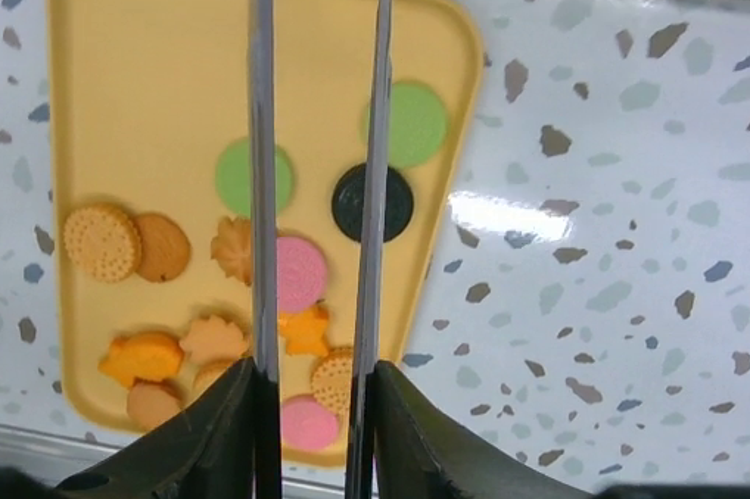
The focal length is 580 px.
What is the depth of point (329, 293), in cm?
36.1
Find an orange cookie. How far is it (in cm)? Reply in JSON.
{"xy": [100, 236], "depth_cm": 33.6}
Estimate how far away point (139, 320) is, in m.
0.378
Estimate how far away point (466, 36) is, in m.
0.286
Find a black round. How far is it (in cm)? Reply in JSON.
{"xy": [349, 189], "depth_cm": 31.9}
